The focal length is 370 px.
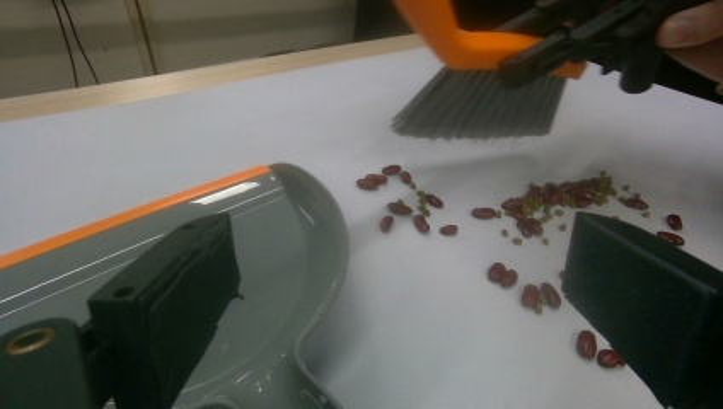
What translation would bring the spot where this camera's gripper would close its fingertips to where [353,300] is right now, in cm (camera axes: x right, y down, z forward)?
(-1.4, 4.3, 8.1)

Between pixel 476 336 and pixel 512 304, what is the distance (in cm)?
3.2

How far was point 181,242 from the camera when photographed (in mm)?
76

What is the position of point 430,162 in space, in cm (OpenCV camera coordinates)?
(5.6, -3.4, 30.1)

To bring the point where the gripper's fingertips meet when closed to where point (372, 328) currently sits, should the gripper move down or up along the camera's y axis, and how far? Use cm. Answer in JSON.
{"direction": "down", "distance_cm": 5.4}

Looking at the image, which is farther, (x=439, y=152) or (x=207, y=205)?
(x=439, y=152)

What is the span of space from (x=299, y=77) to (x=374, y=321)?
302mm

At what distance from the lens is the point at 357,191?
265 millimetres

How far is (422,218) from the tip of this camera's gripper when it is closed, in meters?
0.135

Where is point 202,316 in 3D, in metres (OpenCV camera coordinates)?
(-0.033, 0.023, 0.076)

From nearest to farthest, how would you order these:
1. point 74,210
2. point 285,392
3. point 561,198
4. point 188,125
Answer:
point 285,392 → point 74,210 → point 561,198 → point 188,125

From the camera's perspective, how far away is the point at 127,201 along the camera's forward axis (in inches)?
9.19

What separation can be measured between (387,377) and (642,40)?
0.235m

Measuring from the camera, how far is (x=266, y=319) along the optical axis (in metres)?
0.179

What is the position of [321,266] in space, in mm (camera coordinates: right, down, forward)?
(-21, 32, 194)

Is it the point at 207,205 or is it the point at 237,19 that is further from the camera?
the point at 237,19

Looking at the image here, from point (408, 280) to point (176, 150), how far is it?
20.0 centimetres

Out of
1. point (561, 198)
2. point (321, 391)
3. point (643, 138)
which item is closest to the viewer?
point (321, 391)

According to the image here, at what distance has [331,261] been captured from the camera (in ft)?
0.611

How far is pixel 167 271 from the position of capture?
67 mm

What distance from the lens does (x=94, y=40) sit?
112.6 cm

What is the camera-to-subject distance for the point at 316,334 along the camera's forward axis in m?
0.178

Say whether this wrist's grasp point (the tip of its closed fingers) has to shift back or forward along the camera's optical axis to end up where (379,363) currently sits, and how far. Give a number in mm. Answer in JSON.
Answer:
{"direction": "forward", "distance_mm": 56}

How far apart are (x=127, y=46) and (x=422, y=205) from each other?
134.7 centimetres

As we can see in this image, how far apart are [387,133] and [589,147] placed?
19.3 centimetres

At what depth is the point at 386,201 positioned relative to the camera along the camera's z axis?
0.849 ft

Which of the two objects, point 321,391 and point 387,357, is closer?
point 321,391
